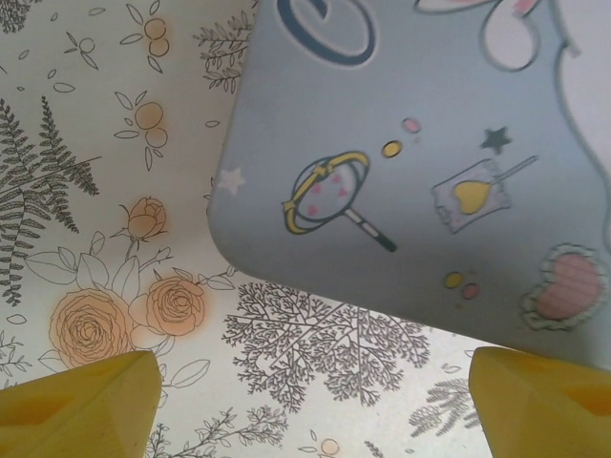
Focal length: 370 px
1. Compute the depth of the spot at pixel x=169, y=158 in camera coordinates.
1: 0.301 meters 2: 0.160 meters
2
2. From this vantage point, how far off is the spot at pixel x=82, y=197?
1: 0.163 meters 2: 0.097 meters
1
3. Depth of the spot at pixel x=243, y=28 from the viewer?
1: 0.155 meters 2: 0.292 meters
1
4. The spot at pixel x=474, y=288 or the spot at pixel x=141, y=113, farther from camera?
1: the spot at pixel x=474, y=288 2: the spot at pixel x=141, y=113
2
5. How far into the scene is the spot at pixel x=280, y=169, counting from the camera?
1: 0.081 meters 2: 0.037 meters 3: 0.017 meters
1
6. Report the depth value at the spot at pixel x=212, y=394.
1: 0.087 meters 2: 0.162 meters
2
